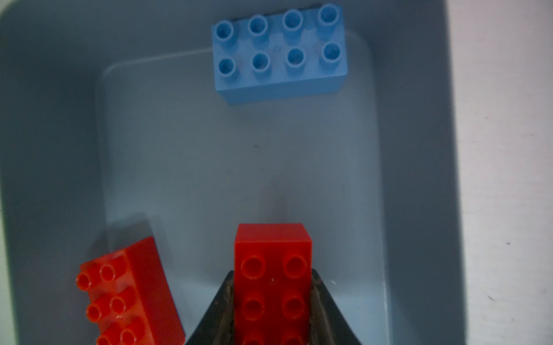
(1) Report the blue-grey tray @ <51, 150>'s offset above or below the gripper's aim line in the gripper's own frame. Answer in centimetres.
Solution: The up/down move of the end effector in its own frame that lines it up with the blue-grey tray @ <51, 150> is 5.1 centimetres up.
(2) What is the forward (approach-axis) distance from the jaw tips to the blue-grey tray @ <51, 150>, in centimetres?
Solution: In the pointing direction, the distance still to close between the jaws and the blue-grey tray @ <51, 150> is 3.3 centimetres.
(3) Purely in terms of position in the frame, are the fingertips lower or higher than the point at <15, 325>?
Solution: The fingertips are higher in the frame.
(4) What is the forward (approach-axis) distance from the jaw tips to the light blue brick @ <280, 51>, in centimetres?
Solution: In the pointing direction, the distance still to close between the jaws and the light blue brick @ <280, 51> is 4.3 centimetres.
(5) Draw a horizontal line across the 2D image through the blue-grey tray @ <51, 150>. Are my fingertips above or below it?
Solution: The fingertips appear below the blue-grey tray @ <51, 150> in the 2D image.
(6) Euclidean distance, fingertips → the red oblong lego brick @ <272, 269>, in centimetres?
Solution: Right now, the red oblong lego brick @ <272, 269> is 2.1 centimetres from the gripper tips.
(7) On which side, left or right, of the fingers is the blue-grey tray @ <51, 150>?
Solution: The blue-grey tray @ <51, 150> lies to the gripper's left.
